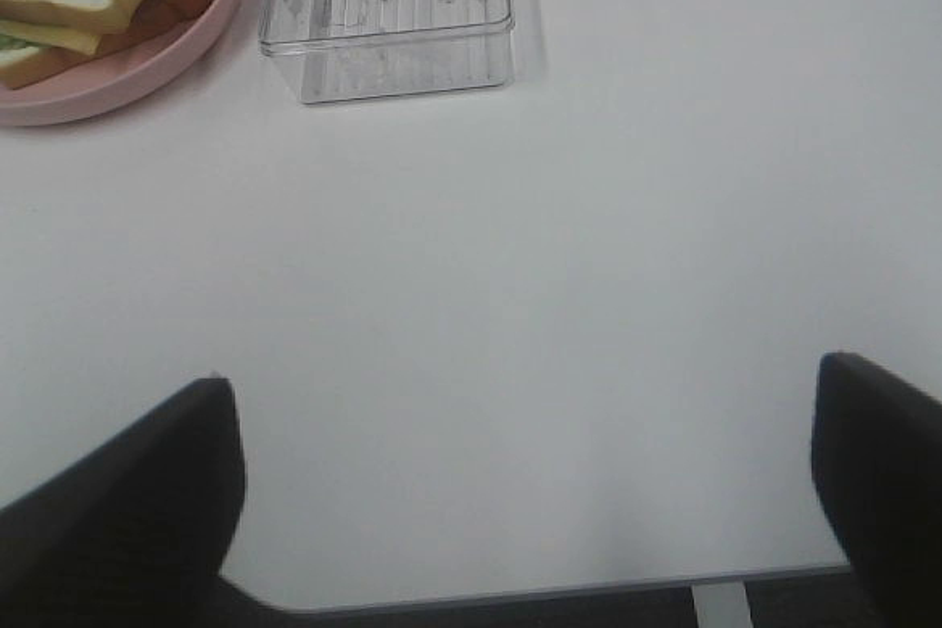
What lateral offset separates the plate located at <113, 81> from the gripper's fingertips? 20.9 cm left.
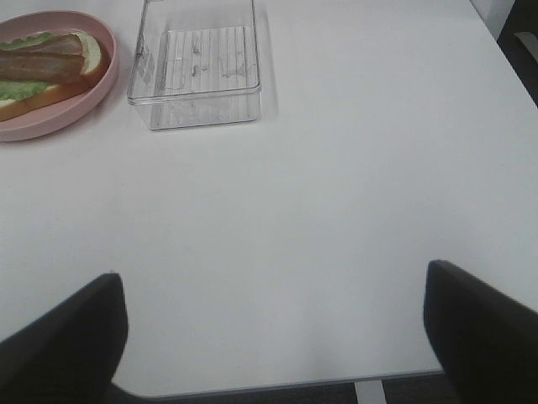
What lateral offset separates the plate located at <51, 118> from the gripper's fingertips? 21.4 cm left.
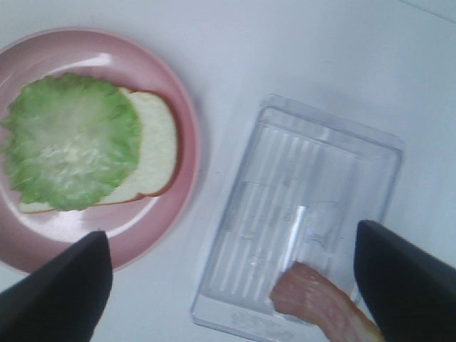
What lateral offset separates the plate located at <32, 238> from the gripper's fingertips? 16.7 cm left.
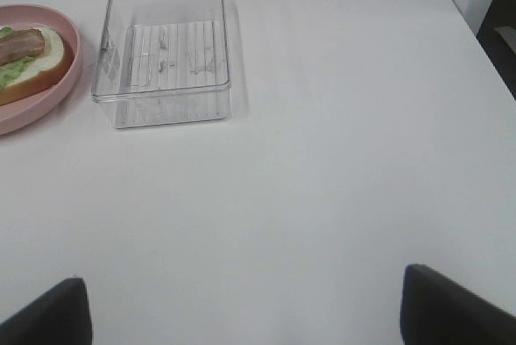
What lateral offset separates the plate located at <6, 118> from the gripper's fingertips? 22.0 cm left.
